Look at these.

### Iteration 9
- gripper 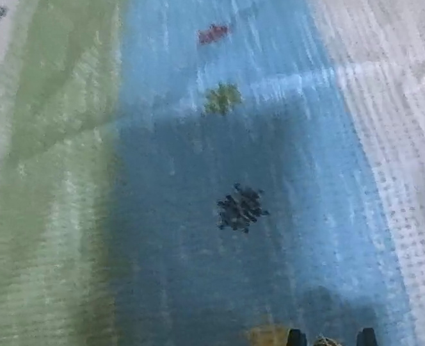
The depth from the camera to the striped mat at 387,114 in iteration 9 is seven inches.

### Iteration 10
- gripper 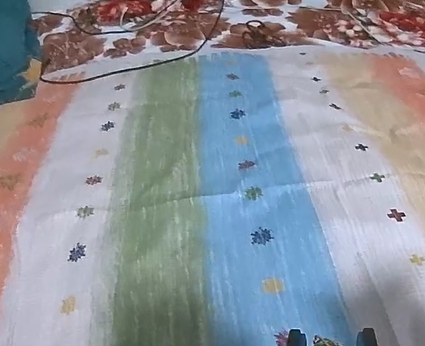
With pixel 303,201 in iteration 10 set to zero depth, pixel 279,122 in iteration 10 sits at five inches.
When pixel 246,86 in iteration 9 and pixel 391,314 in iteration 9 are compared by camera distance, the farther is pixel 246,86 in iteration 9.
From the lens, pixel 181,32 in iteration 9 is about nine inches away.
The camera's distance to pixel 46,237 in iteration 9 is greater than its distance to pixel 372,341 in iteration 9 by three inches.
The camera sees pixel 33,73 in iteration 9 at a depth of ten inches.
